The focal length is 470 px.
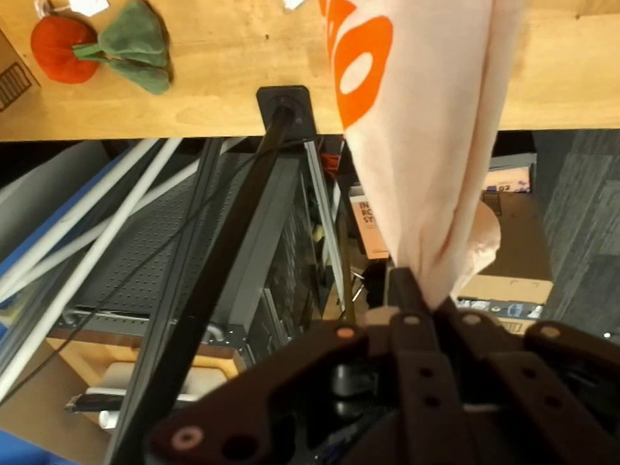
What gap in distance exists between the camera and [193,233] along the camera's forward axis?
1.268 meters

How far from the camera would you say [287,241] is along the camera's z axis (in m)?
1.445

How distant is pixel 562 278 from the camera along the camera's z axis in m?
2.149

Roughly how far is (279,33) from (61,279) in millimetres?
896

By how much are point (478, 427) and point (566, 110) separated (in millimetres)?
627

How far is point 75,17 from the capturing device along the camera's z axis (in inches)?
25.79

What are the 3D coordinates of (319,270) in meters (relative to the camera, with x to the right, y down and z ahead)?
(0.040, 0.158, 1.976)

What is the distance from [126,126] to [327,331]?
2.496ft

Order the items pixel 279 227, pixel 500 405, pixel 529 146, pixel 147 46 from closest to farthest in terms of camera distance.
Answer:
pixel 500 405, pixel 147 46, pixel 529 146, pixel 279 227

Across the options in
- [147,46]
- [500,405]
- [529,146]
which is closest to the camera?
[500,405]

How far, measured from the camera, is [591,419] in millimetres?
81

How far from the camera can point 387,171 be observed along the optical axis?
0.545ft

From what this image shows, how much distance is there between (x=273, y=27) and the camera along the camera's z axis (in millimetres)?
604

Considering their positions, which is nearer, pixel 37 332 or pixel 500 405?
pixel 500 405

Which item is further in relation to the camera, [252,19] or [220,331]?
[220,331]

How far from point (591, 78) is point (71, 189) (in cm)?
157.2

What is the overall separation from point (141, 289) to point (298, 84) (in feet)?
2.717

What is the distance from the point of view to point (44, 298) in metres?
1.149

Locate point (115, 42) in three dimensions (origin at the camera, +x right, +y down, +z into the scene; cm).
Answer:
(-25.6, -25.1, 63.9)

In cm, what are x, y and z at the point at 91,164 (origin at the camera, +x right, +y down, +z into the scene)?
(-77.9, -24.4, 172.9)

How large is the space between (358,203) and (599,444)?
1.154 metres

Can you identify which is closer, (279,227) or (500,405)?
(500,405)

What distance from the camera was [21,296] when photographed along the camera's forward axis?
121.8 cm
